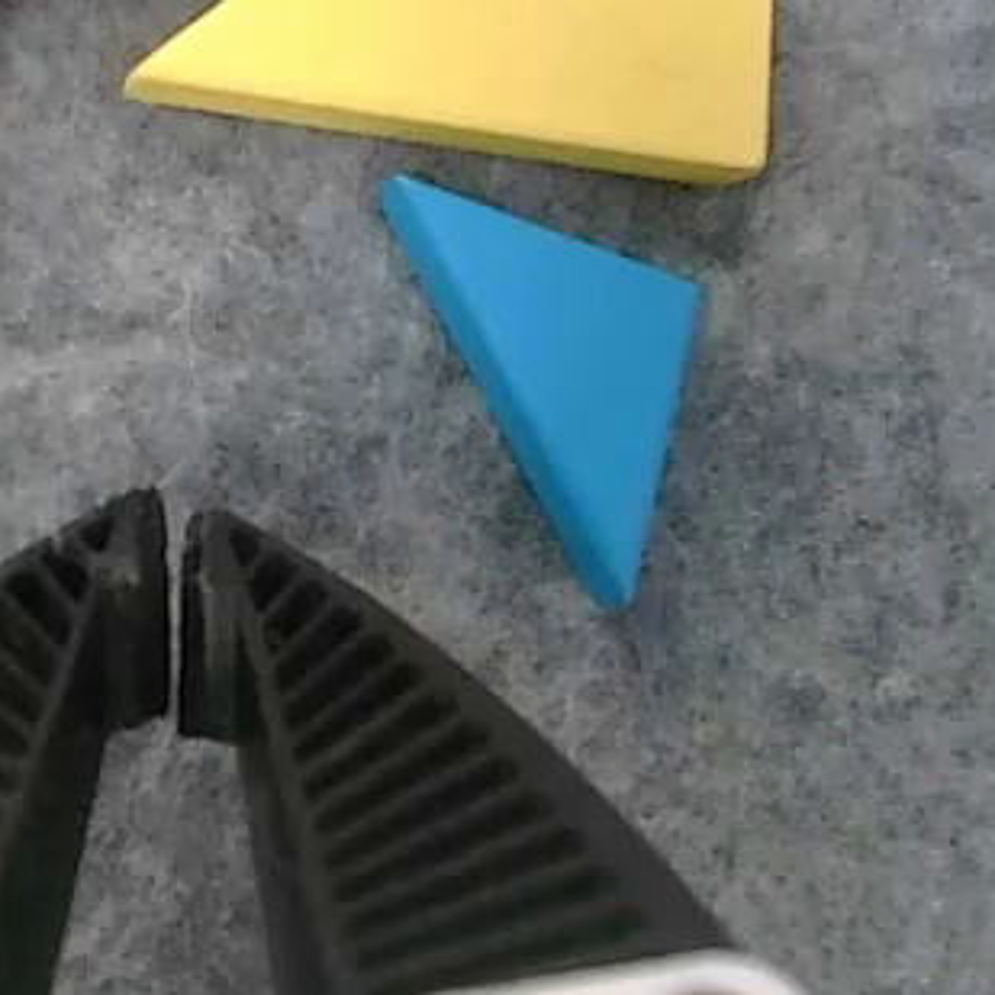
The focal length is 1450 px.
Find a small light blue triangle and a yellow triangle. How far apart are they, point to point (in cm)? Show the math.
Small light blue triangle: pixel (571, 333), depth ≈ 14.6 cm
Yellow triangle: pixel (565, 1), depth ≈ 15.2 cm
Offset across the image ≈ 3.5 cm
Depth offset = 15.2 - 14.6 = 0.6 cm
Distance = sqrt(offset across the image^2 + depth offset^2) = sqrt(3.5^2 + 0.6^2) = 3.6 cm
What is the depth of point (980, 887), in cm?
16.0
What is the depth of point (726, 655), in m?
0.155
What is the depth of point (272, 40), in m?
0.145
